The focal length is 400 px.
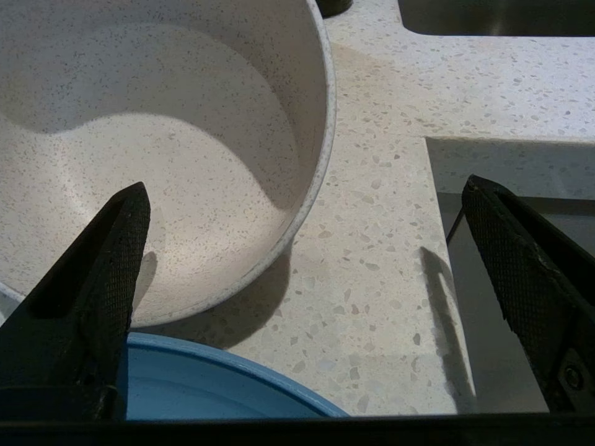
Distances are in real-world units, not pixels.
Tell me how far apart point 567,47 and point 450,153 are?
0.112 metres

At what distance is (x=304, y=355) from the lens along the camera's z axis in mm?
132

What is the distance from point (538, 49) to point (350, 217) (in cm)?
17.2

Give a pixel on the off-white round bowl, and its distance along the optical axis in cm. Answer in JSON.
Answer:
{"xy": [121, 123], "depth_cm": 16.7}

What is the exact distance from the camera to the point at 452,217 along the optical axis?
0.259 metres

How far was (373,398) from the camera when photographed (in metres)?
0.124

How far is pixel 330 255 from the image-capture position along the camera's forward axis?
15.6 centimetres

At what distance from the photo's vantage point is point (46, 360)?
7.3 cm

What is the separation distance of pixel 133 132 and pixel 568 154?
0.668ft

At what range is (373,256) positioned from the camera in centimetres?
15.6

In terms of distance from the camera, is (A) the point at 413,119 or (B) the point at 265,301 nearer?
(B) the point at 265,301

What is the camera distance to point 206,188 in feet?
0.537

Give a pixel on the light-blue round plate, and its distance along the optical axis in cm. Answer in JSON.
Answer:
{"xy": [220, 383], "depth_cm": 11.2}

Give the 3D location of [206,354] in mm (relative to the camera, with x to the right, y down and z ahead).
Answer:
(-25, 36, 109)

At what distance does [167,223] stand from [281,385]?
3.27 inches

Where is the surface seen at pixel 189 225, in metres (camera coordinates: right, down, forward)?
(-0.043, 0.001, 0.159)

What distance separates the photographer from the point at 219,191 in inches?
6.40
